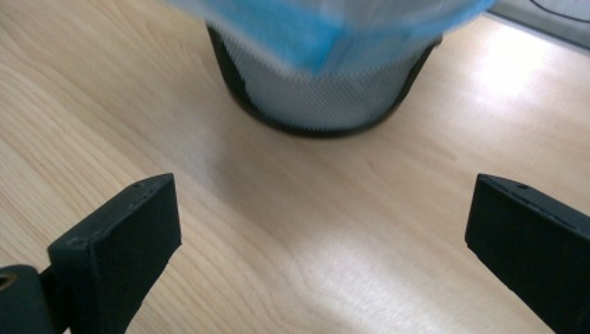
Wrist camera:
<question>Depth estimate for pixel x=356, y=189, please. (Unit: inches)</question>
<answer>9.5 in, roughly.</answer>
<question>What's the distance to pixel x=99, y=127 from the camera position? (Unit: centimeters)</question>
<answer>Estimated at 26.7 cm.</answer>
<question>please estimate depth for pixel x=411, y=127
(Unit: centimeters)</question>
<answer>27.2 cm, roughly.</answer>
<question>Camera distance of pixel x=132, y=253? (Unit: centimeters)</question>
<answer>Approximately 6.4 cm.</answer>
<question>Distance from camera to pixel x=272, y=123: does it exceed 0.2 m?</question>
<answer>Yep</answer>
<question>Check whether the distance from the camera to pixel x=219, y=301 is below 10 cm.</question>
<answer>Nope</answer>
